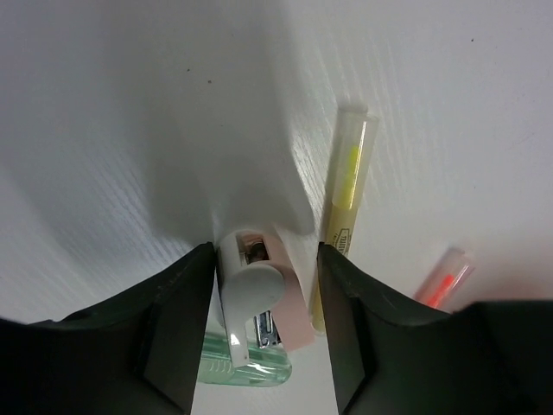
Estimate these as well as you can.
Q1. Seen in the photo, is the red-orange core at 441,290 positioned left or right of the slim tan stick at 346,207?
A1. Right

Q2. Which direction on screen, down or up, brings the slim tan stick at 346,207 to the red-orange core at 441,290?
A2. Down

